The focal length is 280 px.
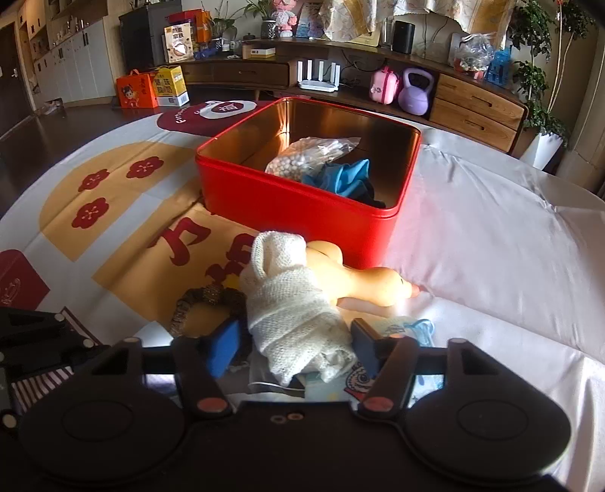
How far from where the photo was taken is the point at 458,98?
110.0cm

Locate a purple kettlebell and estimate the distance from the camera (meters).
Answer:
[416, 91], 1.206 meters

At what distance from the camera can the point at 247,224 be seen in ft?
0.818

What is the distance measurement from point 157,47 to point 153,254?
2295mm

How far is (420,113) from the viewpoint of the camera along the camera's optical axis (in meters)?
1.282

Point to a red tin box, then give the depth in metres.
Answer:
(303, 204), 0.201 metres

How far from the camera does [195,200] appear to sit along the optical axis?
0.910 ft

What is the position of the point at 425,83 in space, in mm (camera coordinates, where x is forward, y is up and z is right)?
(1179, 933, 685)

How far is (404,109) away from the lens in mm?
1318

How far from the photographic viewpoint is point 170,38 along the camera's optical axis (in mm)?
1443

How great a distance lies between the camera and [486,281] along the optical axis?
218 mm

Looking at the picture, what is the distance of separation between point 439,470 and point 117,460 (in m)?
0.059

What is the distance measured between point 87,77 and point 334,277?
11.610 ft

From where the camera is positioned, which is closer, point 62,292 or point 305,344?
point 305,344

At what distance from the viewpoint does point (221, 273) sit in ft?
0.717

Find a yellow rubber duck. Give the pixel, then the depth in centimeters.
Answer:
(363,280), 18.6 centimeters

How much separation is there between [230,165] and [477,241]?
25.1 centimetres

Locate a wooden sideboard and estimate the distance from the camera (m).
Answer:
[477,106], 1.070 m

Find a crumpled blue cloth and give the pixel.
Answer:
[348, 176]

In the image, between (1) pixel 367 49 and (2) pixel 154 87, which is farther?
(2) pixel 154 87

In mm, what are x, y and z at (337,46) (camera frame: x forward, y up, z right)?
(1225, 1165, 226)

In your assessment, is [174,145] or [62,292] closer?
[62,292]
